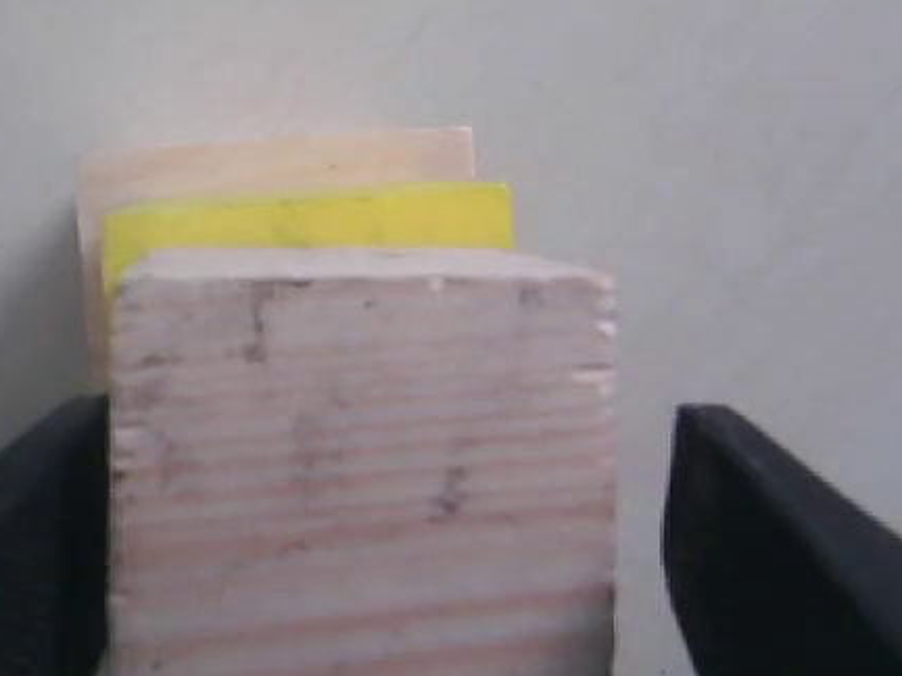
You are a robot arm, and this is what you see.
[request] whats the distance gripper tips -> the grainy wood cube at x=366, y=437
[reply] around 0.023 m
